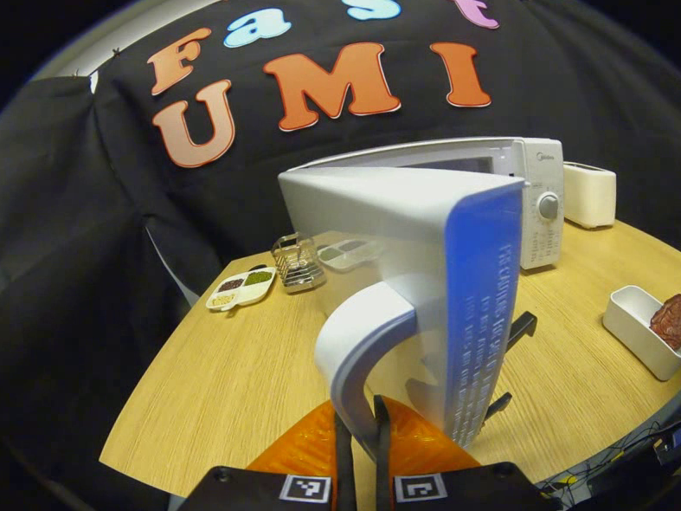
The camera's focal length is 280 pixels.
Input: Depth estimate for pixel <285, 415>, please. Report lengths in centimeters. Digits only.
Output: 26.8
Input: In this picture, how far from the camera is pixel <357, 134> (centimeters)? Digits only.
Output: 76.2
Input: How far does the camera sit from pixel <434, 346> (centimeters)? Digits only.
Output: 9.1
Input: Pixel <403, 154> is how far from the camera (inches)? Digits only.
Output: 14.7
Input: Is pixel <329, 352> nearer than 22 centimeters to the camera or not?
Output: Yes.
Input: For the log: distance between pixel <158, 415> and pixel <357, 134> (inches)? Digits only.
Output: 35.1
